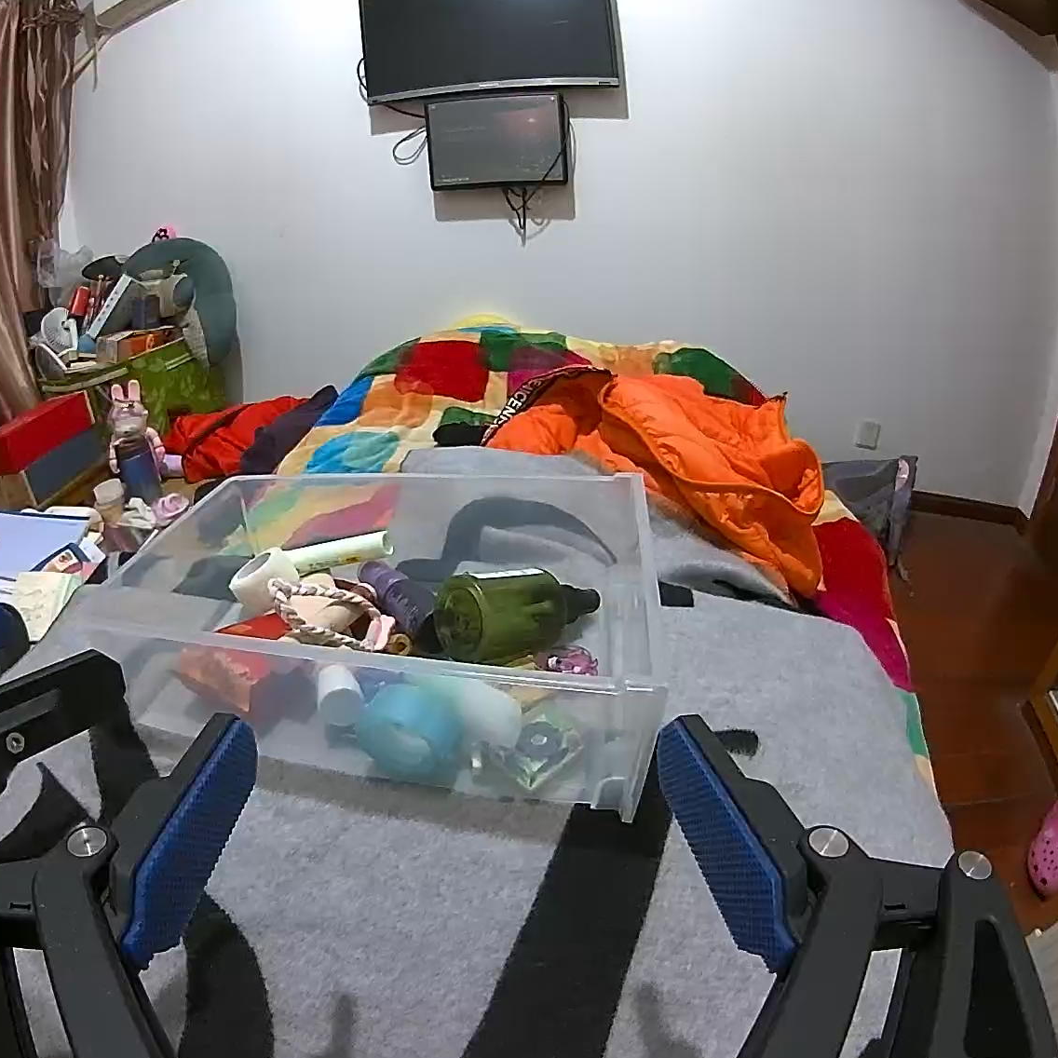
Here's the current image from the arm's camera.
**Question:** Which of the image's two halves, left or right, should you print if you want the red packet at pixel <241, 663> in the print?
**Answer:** Left

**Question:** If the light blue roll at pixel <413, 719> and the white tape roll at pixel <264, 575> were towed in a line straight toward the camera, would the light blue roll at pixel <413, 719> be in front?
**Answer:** Yes

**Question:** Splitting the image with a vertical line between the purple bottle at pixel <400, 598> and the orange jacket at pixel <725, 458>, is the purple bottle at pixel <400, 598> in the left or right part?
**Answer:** Left

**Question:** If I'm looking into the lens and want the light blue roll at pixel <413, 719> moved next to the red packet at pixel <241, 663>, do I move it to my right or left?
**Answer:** Right

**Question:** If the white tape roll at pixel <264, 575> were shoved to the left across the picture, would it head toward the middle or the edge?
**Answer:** The edge

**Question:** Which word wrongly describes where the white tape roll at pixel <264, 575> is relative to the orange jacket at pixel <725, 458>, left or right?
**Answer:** Right

